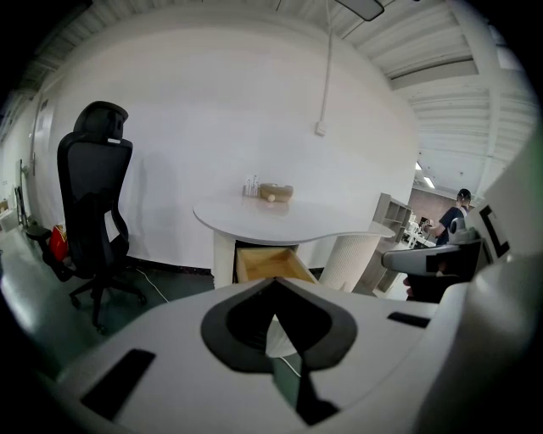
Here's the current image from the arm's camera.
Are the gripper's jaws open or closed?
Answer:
They look open.
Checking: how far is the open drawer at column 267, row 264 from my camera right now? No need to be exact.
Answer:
508 millimeters
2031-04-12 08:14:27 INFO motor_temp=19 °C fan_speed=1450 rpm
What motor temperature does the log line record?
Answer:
19 °C
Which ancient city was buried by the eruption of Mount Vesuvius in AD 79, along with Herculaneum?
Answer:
Pompeii
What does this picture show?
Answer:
It shows a gripper's view of a white-walled room with a curved white table, an open wooden drawer and a black office chair.
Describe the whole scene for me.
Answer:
A fisheye view shows a white room with a curved white table against the wall, with a few items on top and an open wooden drawer beneath it. A black mesh office chair stands on the left, and on the right a person in a dark top and cap is visible in the background. Parts of the gripper fill the bottom of the picture.
